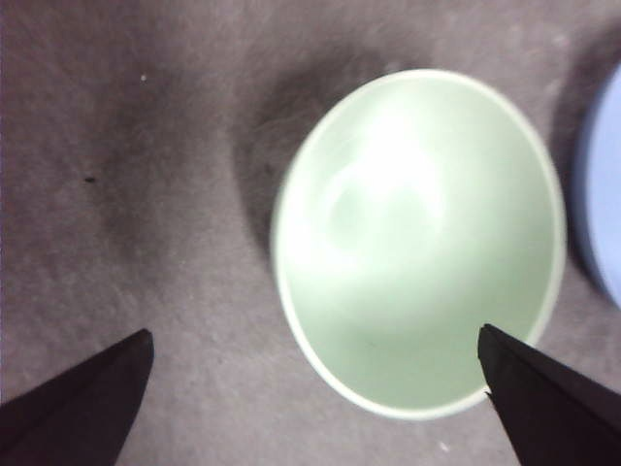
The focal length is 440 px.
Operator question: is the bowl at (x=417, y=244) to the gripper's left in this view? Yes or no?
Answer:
No.
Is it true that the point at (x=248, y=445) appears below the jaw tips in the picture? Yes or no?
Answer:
Yes.
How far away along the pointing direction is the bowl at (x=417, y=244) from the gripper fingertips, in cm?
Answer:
10.6 cm.
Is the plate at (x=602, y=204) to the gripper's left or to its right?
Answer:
Right.
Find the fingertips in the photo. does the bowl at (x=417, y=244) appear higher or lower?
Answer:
Higher.
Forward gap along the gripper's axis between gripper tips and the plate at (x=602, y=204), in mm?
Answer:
160 mm.
